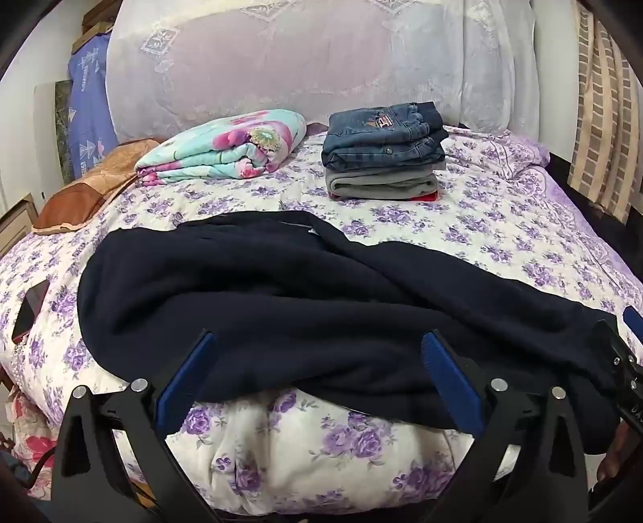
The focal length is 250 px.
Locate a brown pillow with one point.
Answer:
[89, 189]

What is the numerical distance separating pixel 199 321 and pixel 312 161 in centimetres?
57.8

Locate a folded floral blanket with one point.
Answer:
[225,143]

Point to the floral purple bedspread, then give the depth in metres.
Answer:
(502, 241), 0.345 metres

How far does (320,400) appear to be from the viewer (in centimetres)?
16.9

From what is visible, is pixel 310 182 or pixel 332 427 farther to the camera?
pixel 310 182

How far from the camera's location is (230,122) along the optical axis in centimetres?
64.7

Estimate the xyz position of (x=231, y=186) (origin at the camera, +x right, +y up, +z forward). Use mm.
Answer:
(-191, 169, 493)

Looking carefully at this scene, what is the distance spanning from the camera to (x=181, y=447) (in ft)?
0.41

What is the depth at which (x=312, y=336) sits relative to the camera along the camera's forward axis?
0.572 feet

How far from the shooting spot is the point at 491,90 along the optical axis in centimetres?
60.2

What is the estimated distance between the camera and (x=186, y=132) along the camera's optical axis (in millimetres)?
651

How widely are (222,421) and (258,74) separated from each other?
100.1 centimetres

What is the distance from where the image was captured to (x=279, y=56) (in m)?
0.65

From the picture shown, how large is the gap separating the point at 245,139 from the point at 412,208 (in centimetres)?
39.9

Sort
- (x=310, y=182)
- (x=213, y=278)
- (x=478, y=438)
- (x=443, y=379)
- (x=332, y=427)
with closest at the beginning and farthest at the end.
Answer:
(x=478, y=438), (x=443, y=379), (x=332, y=427), (x=213, y=278), (x=310, y=182)

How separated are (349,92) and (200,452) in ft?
3.28

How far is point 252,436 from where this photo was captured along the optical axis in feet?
0.47

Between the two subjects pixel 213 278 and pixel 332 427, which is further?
pixel 213 278

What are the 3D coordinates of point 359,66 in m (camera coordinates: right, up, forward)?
(0.142, 0.710, 0.668)
